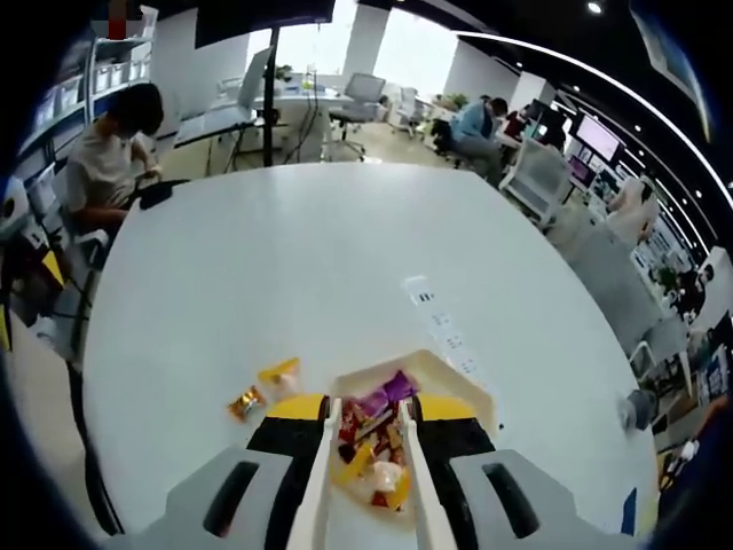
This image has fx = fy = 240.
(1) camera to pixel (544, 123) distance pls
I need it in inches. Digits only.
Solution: 82.6
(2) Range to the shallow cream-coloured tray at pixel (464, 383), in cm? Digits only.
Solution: 26.4
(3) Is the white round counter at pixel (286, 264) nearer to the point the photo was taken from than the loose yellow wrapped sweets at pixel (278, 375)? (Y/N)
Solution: N
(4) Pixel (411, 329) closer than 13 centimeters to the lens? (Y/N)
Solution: N
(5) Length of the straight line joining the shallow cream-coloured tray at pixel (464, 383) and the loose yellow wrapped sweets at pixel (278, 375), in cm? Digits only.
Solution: 21.7
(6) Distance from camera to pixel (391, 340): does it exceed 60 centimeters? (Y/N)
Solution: N
